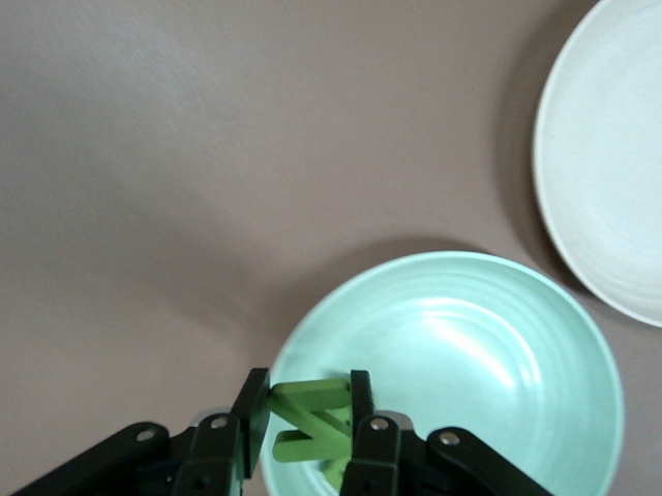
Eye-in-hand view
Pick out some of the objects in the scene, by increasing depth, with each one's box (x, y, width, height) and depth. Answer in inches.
1. white plate: [534, 0, 128, 327], 9.0 in
2. mint green plate: [262, 252, 362, 244], 9.3 in

